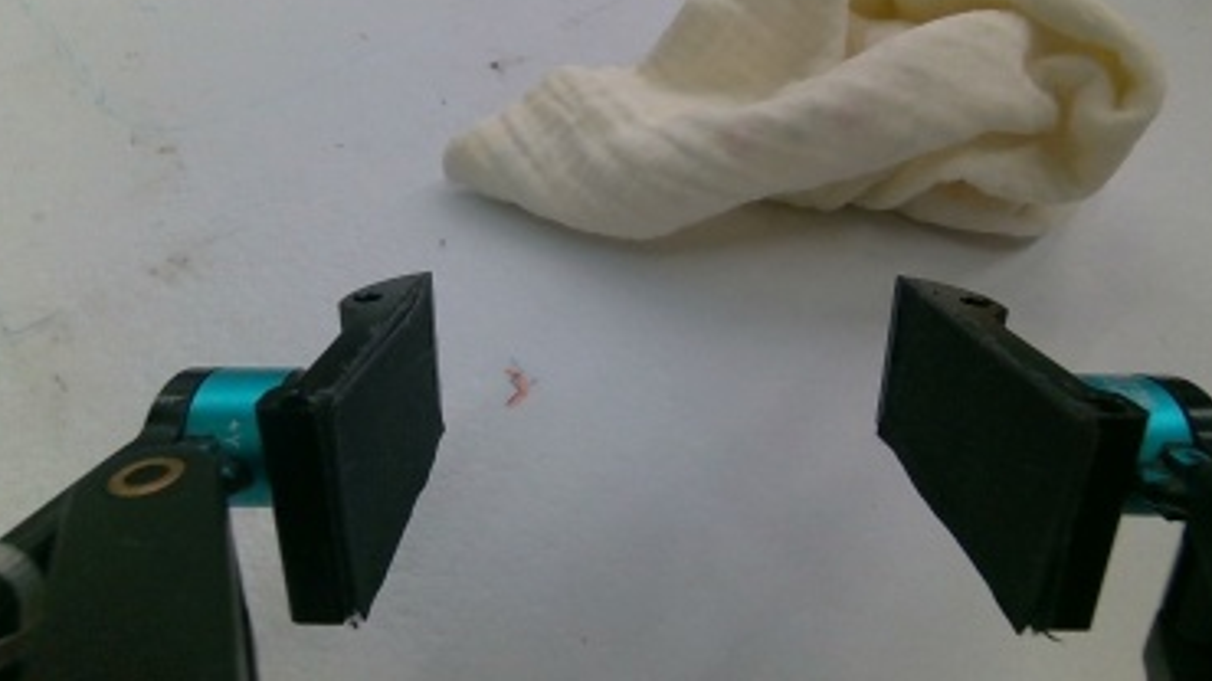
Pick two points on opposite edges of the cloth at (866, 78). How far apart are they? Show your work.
Real size ≈ 16.1 cm
Edges: (541, 82), (1160, 76)
Size in the image = √((1160 - 541)² + (82 - 76)²) = 619 px
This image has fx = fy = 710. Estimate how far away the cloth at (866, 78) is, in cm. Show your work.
Distance from the camera = focal length · real size / size in the image = 710 · 16.1 / 619 = 18.5 cm
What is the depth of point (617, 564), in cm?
14.8
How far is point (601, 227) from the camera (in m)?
0.201
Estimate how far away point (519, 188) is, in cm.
20.7
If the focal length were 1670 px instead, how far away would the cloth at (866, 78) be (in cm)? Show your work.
Distance from the camera = focal length · real size / size in the image = 1670 · 16.1 / 619 = 43.4 cm
